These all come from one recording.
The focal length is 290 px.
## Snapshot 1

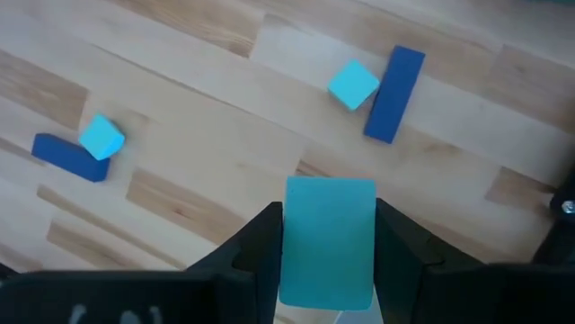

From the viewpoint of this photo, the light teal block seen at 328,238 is 0.094m away.
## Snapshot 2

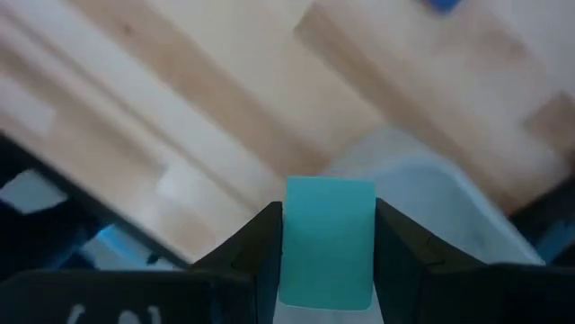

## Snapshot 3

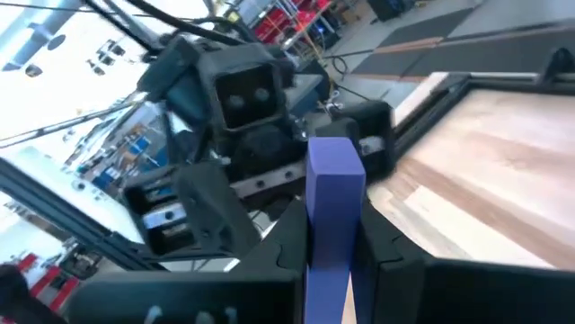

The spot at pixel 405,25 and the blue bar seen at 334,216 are 4.596m apart.
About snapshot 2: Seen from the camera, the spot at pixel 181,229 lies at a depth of 0.284m.
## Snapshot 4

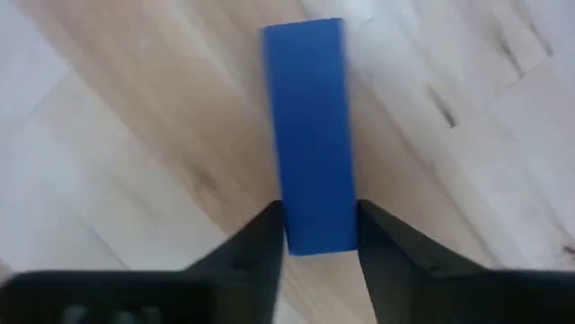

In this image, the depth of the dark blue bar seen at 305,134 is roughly 0.092m.
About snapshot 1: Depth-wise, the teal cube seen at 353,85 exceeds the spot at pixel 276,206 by 0.129m.
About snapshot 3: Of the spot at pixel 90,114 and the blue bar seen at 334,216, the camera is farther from the spot at pixel 90,114.
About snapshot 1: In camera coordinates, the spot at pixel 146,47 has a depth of 0.279m.
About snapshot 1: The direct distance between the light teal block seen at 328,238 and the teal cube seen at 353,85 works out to 0.162m.
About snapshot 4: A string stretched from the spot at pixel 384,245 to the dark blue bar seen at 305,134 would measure 0.039m.
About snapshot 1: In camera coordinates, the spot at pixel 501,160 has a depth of 0.245m.
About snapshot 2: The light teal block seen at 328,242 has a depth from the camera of 0.092m.
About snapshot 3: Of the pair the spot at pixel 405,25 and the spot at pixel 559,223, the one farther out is the spot at pixel 405,25.
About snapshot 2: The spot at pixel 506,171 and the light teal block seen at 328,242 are 0.191m apart.
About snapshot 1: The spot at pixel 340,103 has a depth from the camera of 0.239m.
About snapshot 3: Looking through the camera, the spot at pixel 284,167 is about 0.206m away.
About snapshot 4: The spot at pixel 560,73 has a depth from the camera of 0.093m.
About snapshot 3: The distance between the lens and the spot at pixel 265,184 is 0.201m.
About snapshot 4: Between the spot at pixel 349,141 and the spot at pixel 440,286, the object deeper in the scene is the spot at pixel 349,141.
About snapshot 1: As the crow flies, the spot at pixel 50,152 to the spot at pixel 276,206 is 0.305m.
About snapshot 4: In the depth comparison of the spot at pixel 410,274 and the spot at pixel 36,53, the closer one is the spot at pixel 410,274.
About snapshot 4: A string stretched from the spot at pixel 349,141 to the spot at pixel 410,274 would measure 0.042m.
